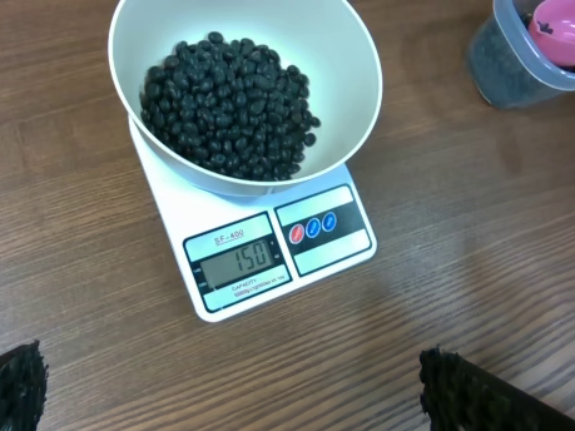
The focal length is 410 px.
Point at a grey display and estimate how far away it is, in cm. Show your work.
Pixel: (248, 258)
Edge pixels: (205, 275), (269, 251)
Size in the image = √((269 - 205)² + (275 - 251)²) = 68 px
Actual size ≈ 4.9 cm
Depth = focal length × actual size / size in the image = 410 × 4.9 / 68 = 29.5 cm
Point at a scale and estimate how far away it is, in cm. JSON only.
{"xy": [268, 243], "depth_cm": 30.0}
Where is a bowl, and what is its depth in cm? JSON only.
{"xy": [315, 31], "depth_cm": 29.6}
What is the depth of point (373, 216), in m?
0.348
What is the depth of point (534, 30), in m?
0.378
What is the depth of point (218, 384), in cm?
28.6
